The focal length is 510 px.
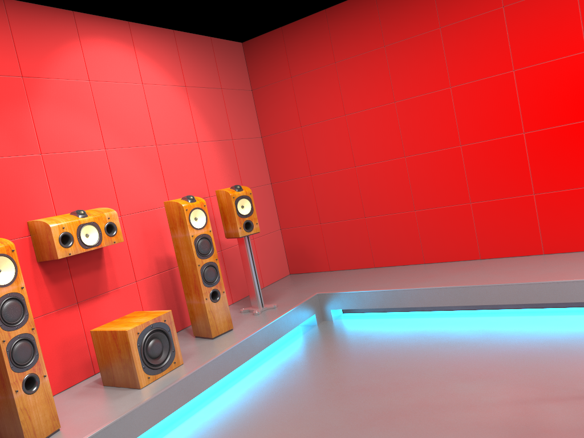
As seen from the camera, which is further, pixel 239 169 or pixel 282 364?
pixel 239 169

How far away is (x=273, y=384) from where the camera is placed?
129 inches

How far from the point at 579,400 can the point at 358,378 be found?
1190 mm

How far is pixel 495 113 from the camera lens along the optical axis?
13.5 ft

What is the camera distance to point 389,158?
4.66m

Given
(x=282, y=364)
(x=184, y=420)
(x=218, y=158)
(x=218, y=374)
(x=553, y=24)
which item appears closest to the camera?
(x=184, y=420)

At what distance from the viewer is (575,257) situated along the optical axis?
3853mm

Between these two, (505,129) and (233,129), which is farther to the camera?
(233,129)

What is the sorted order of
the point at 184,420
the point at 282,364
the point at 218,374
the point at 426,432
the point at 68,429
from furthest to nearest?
1. the point at 282,364
2. the point at 218,374
3. the point at 184,420
4. the point at 68,429
5. the point at 426,432

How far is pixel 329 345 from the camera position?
3769 mm

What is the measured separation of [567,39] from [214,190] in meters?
3.09

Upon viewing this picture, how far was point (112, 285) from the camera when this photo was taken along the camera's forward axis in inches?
141

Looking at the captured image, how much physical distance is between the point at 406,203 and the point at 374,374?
6.49 feet

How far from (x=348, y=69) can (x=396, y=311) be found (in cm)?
225

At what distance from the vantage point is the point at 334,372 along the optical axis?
3.26 metres

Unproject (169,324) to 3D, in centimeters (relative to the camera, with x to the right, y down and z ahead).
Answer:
(-77, 67, 319)

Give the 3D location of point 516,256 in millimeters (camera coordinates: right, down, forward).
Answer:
(1880, 318, 4236)

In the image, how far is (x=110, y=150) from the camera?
372cm

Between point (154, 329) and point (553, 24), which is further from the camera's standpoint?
point (553, 24)

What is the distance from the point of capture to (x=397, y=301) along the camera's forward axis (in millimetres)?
4003

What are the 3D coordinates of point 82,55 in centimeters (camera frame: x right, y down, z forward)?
(-150, -117, 362)

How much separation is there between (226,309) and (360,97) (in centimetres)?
232

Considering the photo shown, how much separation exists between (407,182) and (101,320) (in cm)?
282
